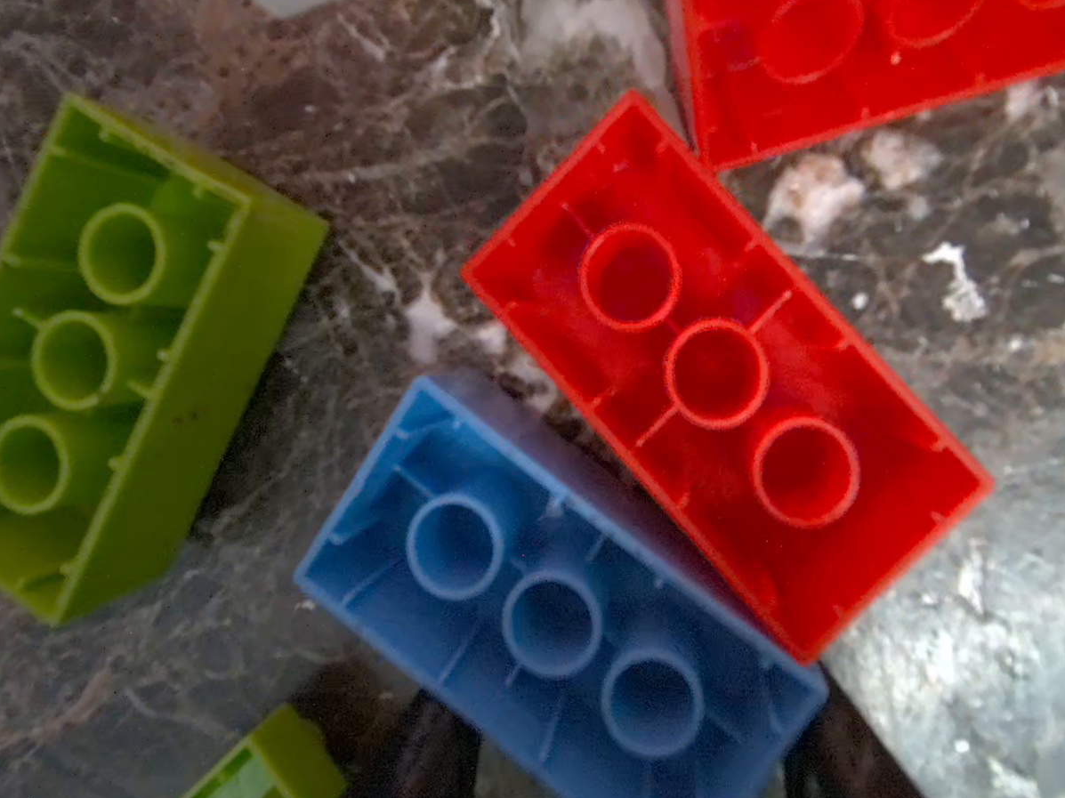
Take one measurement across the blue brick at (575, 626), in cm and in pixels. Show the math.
Real size ≈ 6.2 cm
Endpoints: (368, 458), (766, 781)
Size in the image = sqrt((766 - 368)^2 + (781 - 458)^2) = 513 px
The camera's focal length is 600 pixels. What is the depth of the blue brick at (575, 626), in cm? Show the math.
Depth = focal length * real size / size in the image = 600 * 6.2 / 513 = 7.3 cm
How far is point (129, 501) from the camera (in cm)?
8.7
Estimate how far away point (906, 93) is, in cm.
8.4
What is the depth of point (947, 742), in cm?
9.5
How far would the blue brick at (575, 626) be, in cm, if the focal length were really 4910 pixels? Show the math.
Depth = focal length * real size / size in the image = 4910 * 6.2 / 513 = 59.3 cm
